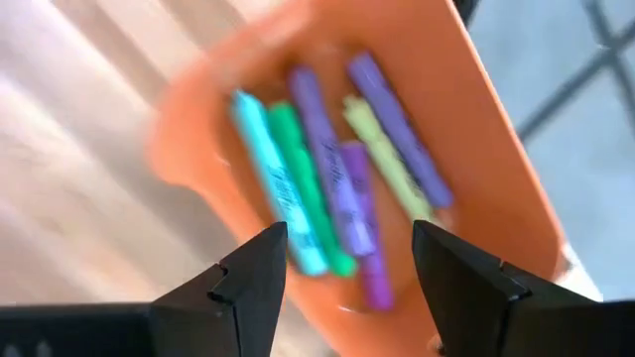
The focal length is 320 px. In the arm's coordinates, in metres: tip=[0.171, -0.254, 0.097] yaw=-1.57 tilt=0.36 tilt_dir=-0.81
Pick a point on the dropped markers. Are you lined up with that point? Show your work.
Dropped markers: at (341, 188)
Where the gripper would land: (301, 192)
Offset right in the image ≈ 0.025 m
Offset up in the image ≈ 0.002 m
Image right, in the arm's axes = (cos(yaw), sin(yaw)) = (cos(-1.57), sin(-1.57)) = (0.001, -1.000)
Image up, in the arm's axes = (-sin(yaw), cos(yaw)) = (1.000, 0.001)
Move = offset right * image right + offset up * image up = 0.025 * (0.001, -1.000) + 0.002 * (1.000, 0.001) = (0.002, -0.025) m
Goal = tip + move = (0.171, -0.254) + (0.002, -0.025) = (0.173, -0.279) m
Distance to move = sqrt(0.002^2 + (-0.025)^2) = 0.025 m
Lined up (within 0.02 m)? 0.025 >= 0.02, so no
